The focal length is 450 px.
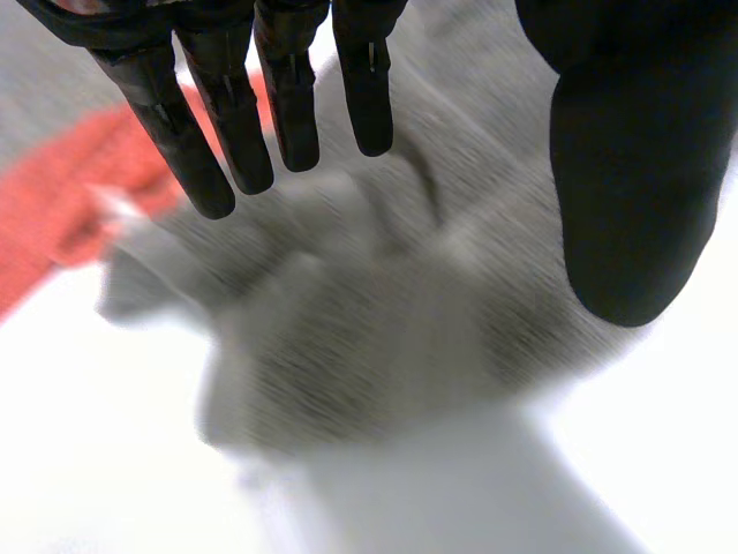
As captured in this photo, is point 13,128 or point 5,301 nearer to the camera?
point 5,301

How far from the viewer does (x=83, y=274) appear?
0.329 metres

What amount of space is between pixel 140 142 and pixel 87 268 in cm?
10.3

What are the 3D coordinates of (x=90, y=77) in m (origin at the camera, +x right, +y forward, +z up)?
(-0.345, 0.553, 0.250)

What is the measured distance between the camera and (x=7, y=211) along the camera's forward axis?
351 mm

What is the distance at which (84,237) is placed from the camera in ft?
1.099

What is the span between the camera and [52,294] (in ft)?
1.069

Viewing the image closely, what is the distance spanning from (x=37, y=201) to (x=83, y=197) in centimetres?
4.6

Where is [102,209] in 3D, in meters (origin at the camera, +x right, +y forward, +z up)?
(-0.200, 0.335, 0.053)

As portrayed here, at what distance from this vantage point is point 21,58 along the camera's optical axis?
0.512 metres

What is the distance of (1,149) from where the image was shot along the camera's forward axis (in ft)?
1.814

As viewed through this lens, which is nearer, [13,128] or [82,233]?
[82,233]

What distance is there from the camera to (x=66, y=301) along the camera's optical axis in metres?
0.320

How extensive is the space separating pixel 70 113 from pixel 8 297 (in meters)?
0.337

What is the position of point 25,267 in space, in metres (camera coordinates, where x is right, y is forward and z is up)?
(-0.262, 0.342, 0.010)

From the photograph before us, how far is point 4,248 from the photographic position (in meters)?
0.344

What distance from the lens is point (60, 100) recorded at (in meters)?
0.552

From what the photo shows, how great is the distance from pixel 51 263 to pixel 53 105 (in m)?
0.330

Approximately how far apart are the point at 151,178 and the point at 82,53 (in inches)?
12.83
